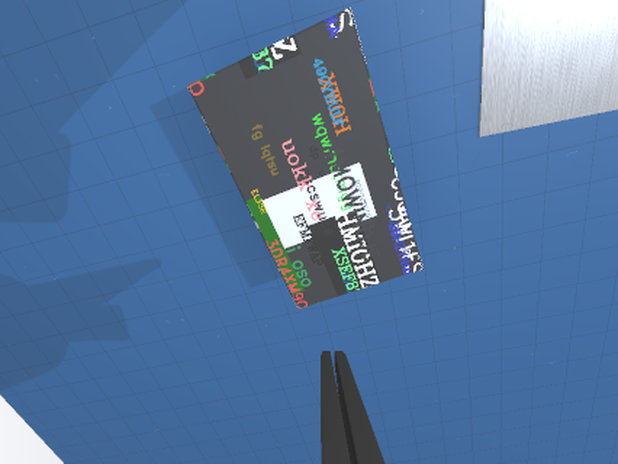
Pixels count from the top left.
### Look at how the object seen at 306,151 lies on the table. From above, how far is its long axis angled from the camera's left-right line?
69°.

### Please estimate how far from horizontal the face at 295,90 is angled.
0°.

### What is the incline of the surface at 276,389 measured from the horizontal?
0°.

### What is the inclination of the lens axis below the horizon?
64°.

